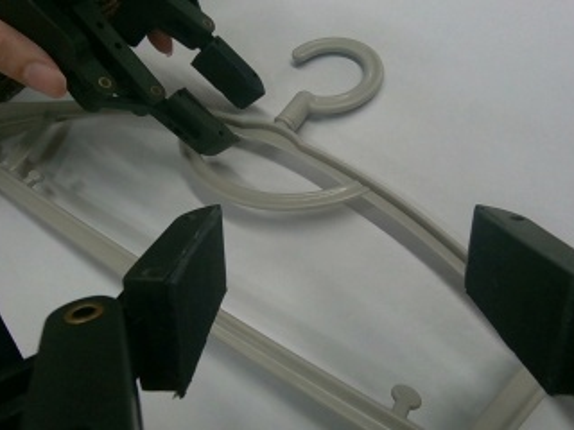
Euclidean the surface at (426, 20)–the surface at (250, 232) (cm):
17.6
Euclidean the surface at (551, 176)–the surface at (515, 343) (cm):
13.5
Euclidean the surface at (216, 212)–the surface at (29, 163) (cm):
23.2
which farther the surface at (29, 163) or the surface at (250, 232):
surface at (29, 163)
